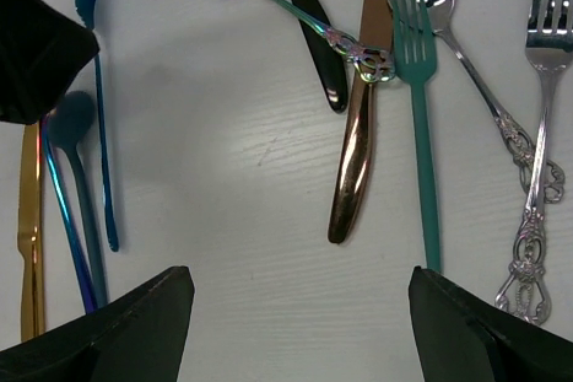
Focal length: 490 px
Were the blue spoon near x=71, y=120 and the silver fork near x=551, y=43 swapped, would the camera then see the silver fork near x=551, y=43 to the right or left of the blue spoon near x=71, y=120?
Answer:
Left.
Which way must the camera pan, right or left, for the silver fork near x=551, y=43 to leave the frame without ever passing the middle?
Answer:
Left.
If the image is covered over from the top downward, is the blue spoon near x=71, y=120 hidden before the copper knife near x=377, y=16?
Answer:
No.
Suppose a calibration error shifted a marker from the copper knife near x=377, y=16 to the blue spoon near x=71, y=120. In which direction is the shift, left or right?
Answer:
Left.
